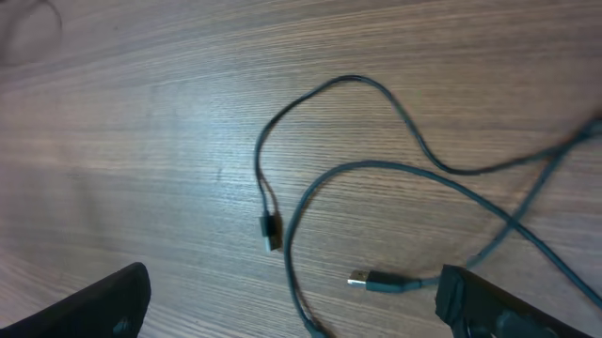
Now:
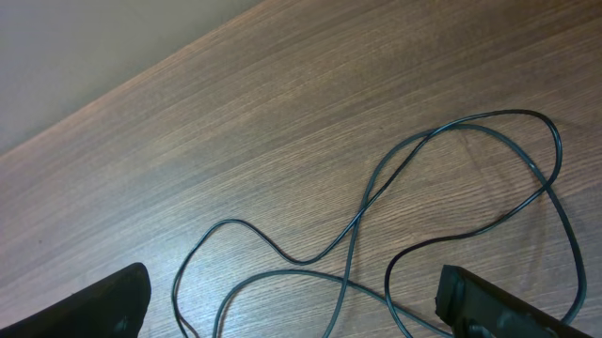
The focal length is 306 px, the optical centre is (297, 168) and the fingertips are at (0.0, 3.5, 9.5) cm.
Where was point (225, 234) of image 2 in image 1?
[349, 94]
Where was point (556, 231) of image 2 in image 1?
out of view
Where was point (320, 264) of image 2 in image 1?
[476, 181]
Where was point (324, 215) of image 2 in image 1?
[510, 119]
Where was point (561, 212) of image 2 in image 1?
out of view
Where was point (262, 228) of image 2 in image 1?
[407, 105]
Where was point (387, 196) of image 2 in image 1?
out of view
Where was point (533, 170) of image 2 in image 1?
out of view
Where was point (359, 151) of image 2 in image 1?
out of view
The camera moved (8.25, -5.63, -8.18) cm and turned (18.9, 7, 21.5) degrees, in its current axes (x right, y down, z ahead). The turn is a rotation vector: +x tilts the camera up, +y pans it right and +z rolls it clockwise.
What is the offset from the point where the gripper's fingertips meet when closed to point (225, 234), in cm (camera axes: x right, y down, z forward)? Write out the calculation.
Same point in image 1: (349, 94)
Lens distortion: small
Corrected for the turn = (349, 94) rotated by (-18.9, -7, -21.5) degrees = (300, 188)
Shift in x = 300 - 225 = 75 px
Pixels from centre = 300 - 297 = 3 px
Depth = (focal length * move right - pixels from centre * move ahead) / shift = (306 * 8.25 - 3 * (-8.18)) / 75 = (2524.5 - (-24.54)) / 75 = 2549.04 / 75 = 34.0 cm
Right of the camera = (x - centre x) * depth / focal length = (225 - 297) * 34.0 / 306 = -8.0 cm
Down from the camera = (y - centre y) * depth / focal length = (234 - 168) * 34.0 / 306 = 7.3 cm
Offset = (right, down, depth) - fingertips = (-8.0, 7.3, 34.0) - (0.0, 3.5, 9.5) = (-8.0, 3.8, 24.5) cm
Would the fingertips close on that exact spot? no
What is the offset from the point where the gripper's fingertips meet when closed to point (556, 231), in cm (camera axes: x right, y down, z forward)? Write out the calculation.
Same point in image 1: out of view, so can't triangulate
Estimated depth ≈ 24.0 cm
Right of the camera ≈ 20.5 cm
Down from the camera ≈ 5.0 cm
Offset = (right, down, depth) - fingertips = (20.5, 5.0, 24.0) - (0.0, 3.5, 9.5) = (20.5, 1.5, 14.5) cm
Would the fingertips close on that exact spot? no
